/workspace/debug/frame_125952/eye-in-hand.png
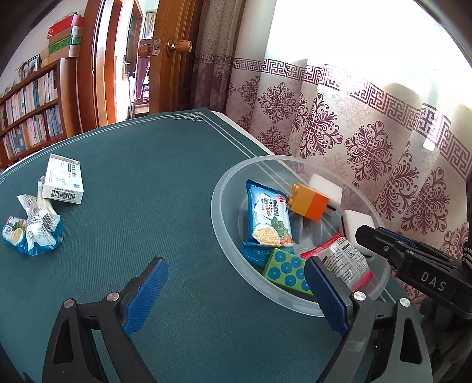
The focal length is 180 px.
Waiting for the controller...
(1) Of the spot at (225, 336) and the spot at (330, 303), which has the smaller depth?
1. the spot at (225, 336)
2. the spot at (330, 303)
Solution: 2
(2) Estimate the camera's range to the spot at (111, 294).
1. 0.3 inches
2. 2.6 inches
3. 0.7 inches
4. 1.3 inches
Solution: 2
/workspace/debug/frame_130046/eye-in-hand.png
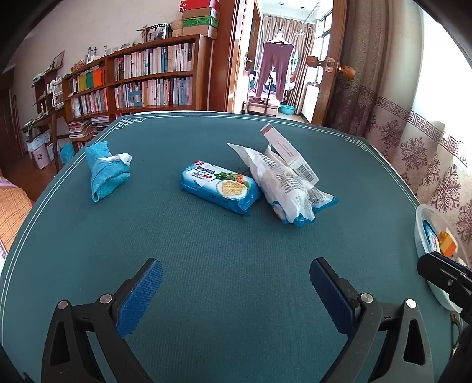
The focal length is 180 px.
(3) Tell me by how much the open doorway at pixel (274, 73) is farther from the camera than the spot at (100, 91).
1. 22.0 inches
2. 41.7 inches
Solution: 2
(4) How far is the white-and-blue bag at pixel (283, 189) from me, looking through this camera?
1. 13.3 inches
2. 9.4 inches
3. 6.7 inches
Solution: 3
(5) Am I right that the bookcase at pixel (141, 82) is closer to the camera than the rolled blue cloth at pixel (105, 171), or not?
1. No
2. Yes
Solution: 1
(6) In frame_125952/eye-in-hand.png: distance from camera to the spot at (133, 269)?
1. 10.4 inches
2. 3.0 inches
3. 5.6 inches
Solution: 3
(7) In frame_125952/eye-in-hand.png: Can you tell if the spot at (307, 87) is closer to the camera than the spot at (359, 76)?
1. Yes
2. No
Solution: 2
